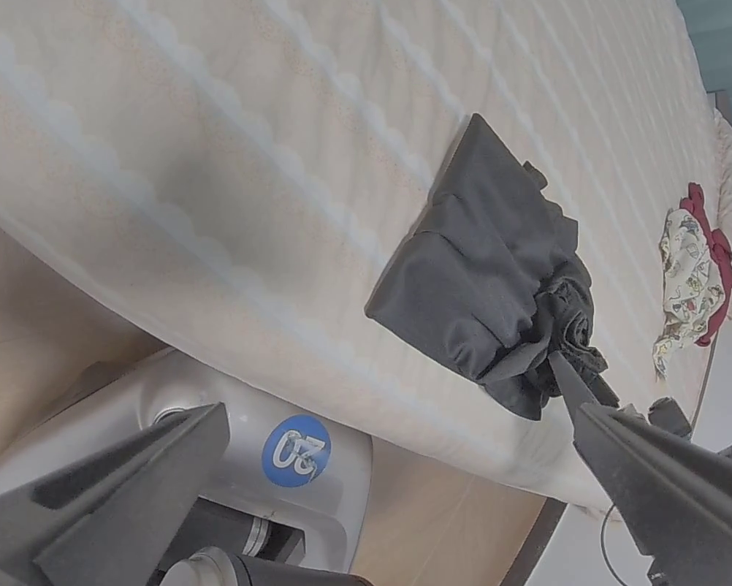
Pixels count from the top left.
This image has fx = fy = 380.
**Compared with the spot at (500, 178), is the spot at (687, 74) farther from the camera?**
Yes.

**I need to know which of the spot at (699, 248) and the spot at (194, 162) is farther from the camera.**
The spot at (699, 248).

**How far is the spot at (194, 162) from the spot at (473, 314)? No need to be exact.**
About 25 cm.

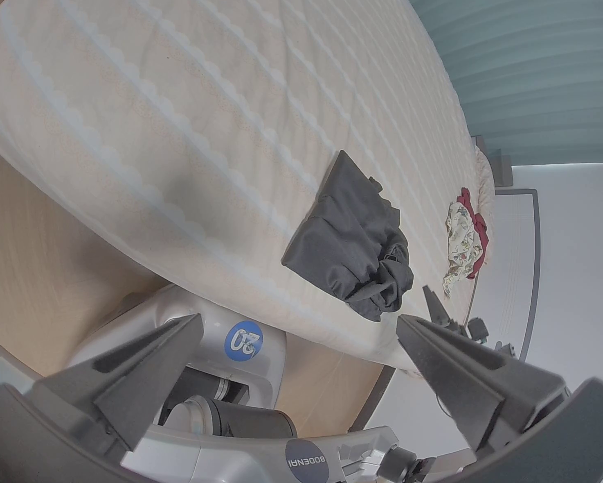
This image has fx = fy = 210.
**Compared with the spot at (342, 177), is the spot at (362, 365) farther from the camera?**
Yes.

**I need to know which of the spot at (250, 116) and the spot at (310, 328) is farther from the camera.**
The spot at (310, 328).

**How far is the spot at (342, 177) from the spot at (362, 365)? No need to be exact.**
About 133 cm.

